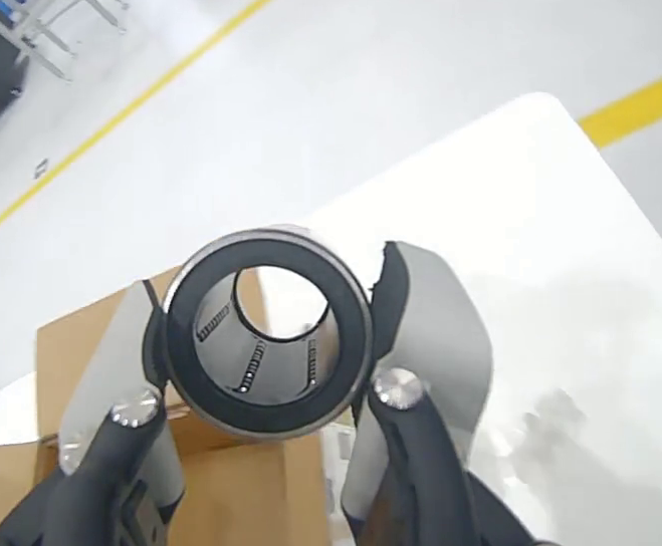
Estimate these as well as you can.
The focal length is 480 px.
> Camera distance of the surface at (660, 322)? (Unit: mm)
394 millimeters
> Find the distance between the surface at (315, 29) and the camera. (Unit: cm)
189.8 centimeters
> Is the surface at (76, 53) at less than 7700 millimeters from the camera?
Yep
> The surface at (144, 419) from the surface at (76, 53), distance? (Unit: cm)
392.4 centimeters
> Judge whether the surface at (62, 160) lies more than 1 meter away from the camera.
Yep
